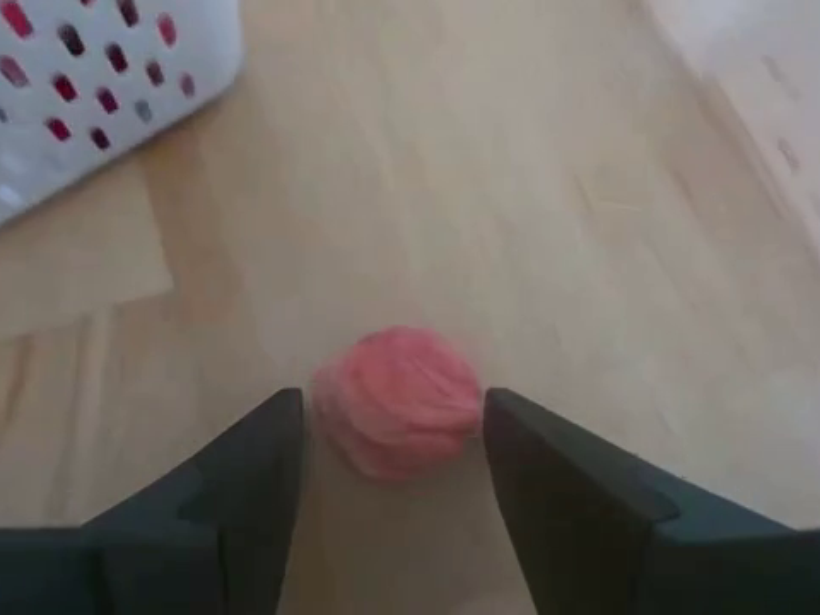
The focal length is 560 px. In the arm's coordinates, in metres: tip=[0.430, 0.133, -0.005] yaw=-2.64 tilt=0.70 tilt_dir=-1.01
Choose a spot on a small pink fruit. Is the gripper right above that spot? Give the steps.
Small pink fruit: at (395, 402)
Spot straight below the gripper: (403, 404)
Error right in the image ~ -0.002 m
Error up in the image ~ 0.000 m
Image right, in the arm's axes = (cos(yaw), sin(yaw)) = (cos(-2.64), sin(-2.64)) = (-0.877, -0.481)
Image up, in the arm's axes = (-sin(yaw), cos(yaw)) = (0.481, -0.877)
Move = error right * image right + error up * image up = -0.002 * (-0.877, -0.481) + 0.000 * (0.481, -0.877) = (0.002, 0.001) m
Goal = tip + move = (0.430, 0.133) + (0.002, 0.001) = (0.432, 0.134) m
Distance to move = sqrt(0.002**2 + 0.001**2) = 0.002 m
Lined up (within 0.02 m)? 0.002 < 0.02, so yes
